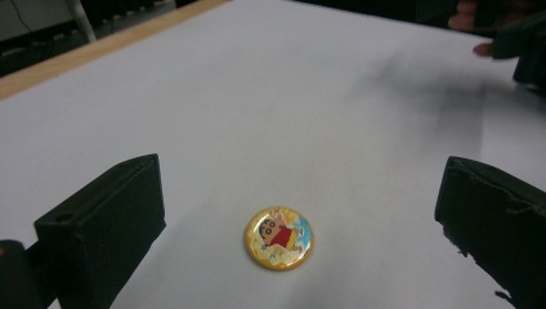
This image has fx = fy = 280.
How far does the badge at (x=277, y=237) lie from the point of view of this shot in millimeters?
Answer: Approx. 178 millimetres
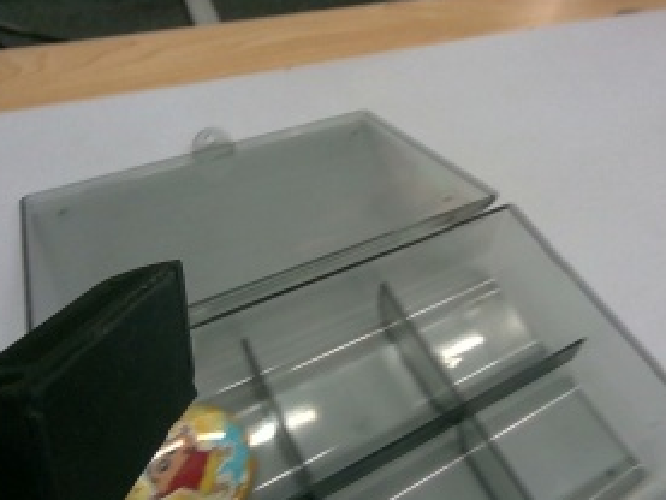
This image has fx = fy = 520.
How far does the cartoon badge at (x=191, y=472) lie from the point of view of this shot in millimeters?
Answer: Approx. 183 millimetres
